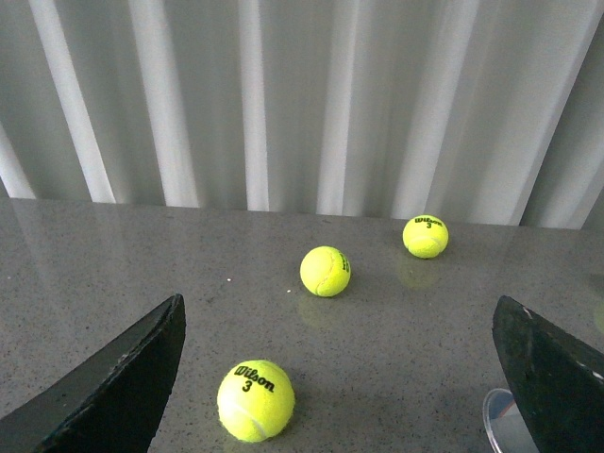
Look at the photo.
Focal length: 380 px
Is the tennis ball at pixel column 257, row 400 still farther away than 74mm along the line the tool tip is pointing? yes
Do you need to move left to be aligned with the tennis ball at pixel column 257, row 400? yes
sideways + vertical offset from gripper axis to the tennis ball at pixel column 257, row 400 left 45mm / down 207mm
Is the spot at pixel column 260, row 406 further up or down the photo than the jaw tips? down
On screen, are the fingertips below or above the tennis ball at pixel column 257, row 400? above
